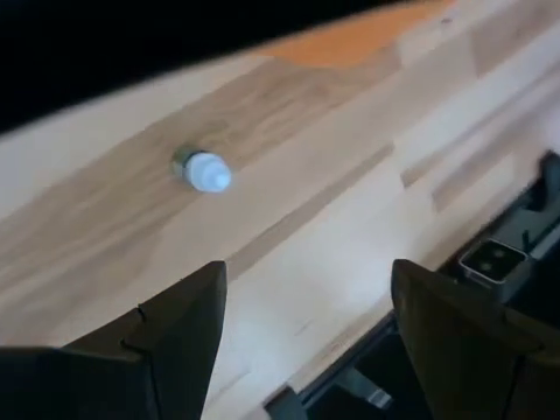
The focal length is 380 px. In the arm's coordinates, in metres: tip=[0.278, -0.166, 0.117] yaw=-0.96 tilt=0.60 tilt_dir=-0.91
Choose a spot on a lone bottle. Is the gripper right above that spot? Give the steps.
Lone bottle: pixel (203, 172)
Where the gripper would land: (170, 192)
Gap right in the image ≈ 0.003 m
Gap up in the image ≈ 0.017 m
Image right, in the arm's axes = (cos(yaw), sin(yaw)) = (cos(-0.96), sin(-0.96)) = (0.574, -0.819)
Image up, in the arm's axes = (-sin(yaw), cos(yaw)) = (0.819, 0.574)
Move = gap right * image right + gap up * image up = 0.003 * (0.574, -0.819) + 0.017 * (0.819, 0.574) = (0.016, 0.007) m
New position = tip + move = (0.278, -0.166) + (0.016, 0.007) = (0.294, -0.159) m
Length of the move = sqrt(0.016^2 + 0.007^2) = 0.017 m
Lined up (within 0.02 m)? 0.017 < 0.02, so yes
